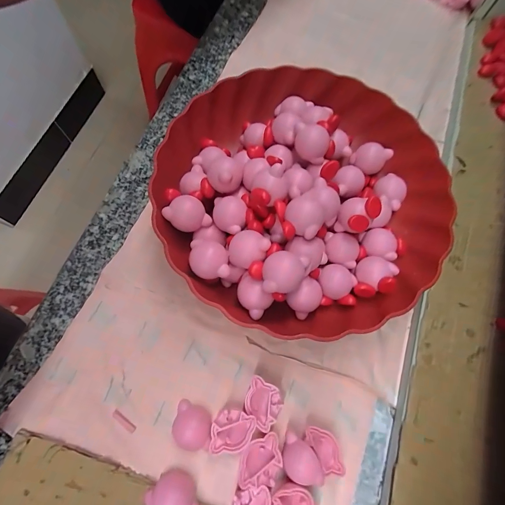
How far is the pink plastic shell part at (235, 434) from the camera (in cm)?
21.3
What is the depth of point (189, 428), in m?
0.212
